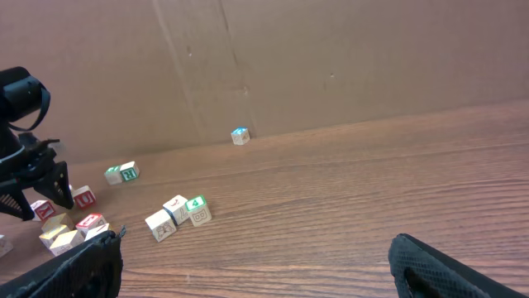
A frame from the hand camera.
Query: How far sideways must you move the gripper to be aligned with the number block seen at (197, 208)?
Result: Left: 9.7 cm.
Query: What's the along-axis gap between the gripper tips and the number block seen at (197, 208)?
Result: ~25.0 cm.
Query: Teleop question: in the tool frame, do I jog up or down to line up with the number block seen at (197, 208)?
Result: Down.
